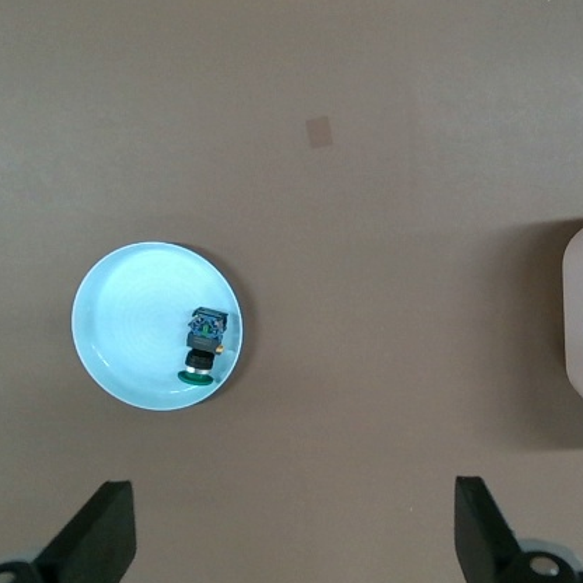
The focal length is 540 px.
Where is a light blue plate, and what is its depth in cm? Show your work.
Pixel: (136, 302)
Edges: (72, 326), (241, 326)
Size in the image = 241 − 72 = 169 px
Real size ≈ 18.4 cm
Depth = focal length × real size ÷ size in the image = 540 × 18.4 ÷ 169 = 58.8 cm
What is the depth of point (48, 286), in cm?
59.3
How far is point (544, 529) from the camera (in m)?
0.617
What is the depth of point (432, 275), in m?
0.578
